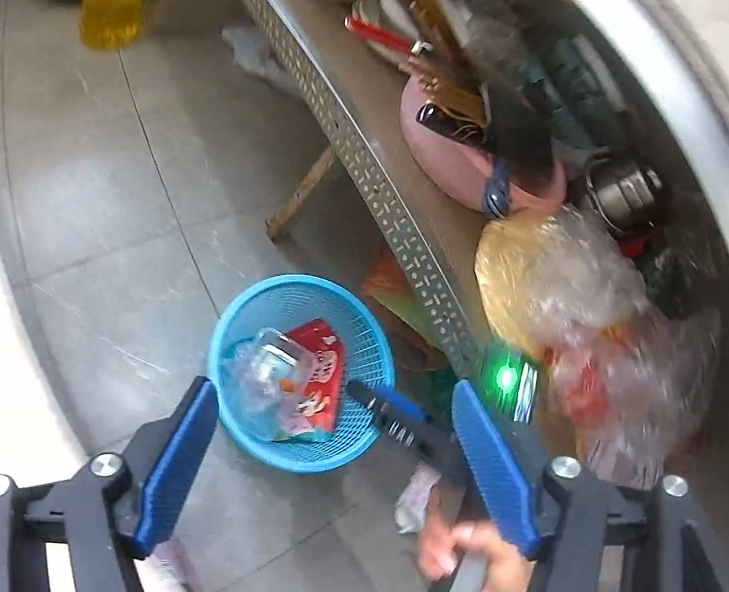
range to the spot at pixel (664,186) (inches) = 19
distance from the spot at pixel (244,389) to the spot at pixel (328,172) (inches) = 14
line length the spot at pixel (326,248) to the spot at pixel (664,186) (inches) = 25
range the spot at pixel (488,136) to the spot at pixel (398,157) (inches) = 5
farthest of the spot at pixel (244,389) and the spot at pixel (326,248) = spot at pixel (326,248)
sensor-to-spot at pixel (488,136) distance (inches) = 14
